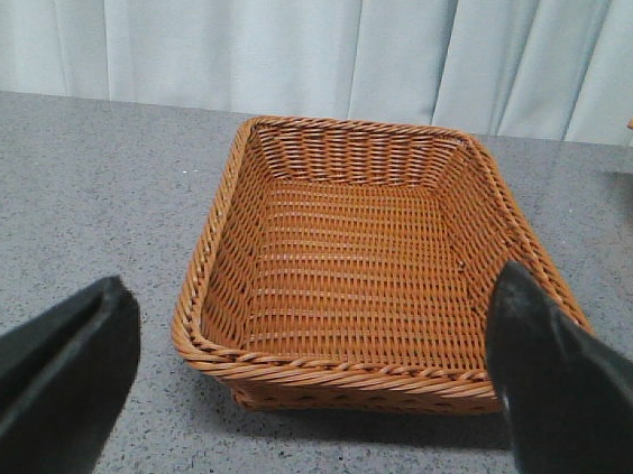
Compute the norm of the vector from the point at <419, 140> to the point at <173, 191>. (in millimetres) Leave out the unit.
=> 251
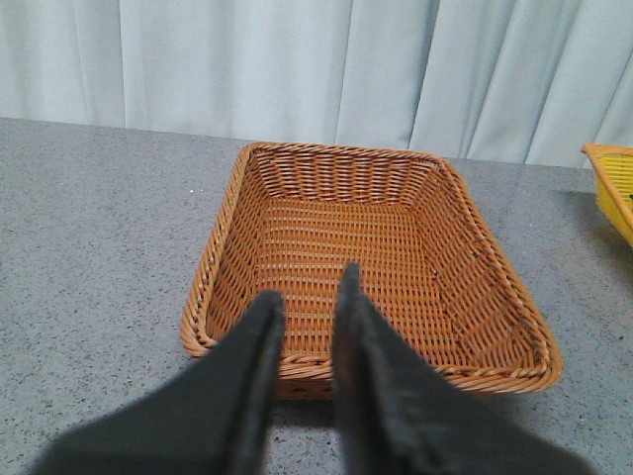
Compute the norm of the vector from the point at <258, 375> to the point at <601, 169>. (in millimetres) Leave out the unit.
=> 594
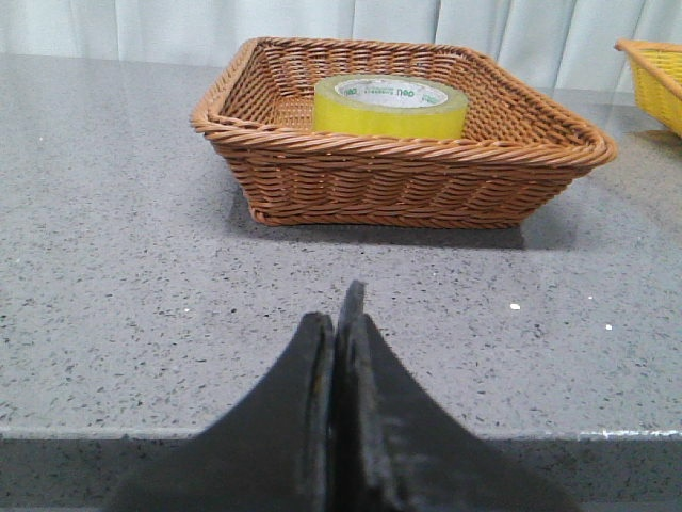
Compute the norm of the vector from the point at <290, 99> to the point at <609, 213>. (in millimetres) Leave out the unit.
=> 328
